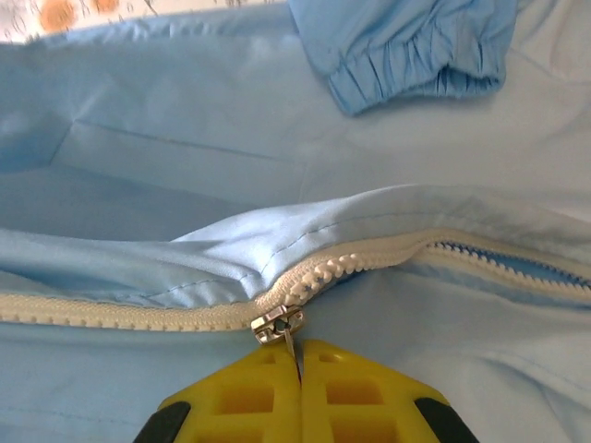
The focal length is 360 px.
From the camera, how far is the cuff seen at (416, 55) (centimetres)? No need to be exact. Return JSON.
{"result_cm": 20}
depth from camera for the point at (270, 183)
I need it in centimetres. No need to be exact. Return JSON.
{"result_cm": 22}
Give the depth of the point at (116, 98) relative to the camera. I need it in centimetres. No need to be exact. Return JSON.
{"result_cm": 23}
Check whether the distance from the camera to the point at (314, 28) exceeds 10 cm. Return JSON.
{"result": true}
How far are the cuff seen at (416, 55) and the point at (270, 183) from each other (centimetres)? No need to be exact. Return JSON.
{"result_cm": 11}
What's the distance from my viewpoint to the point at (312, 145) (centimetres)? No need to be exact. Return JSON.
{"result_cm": 22}
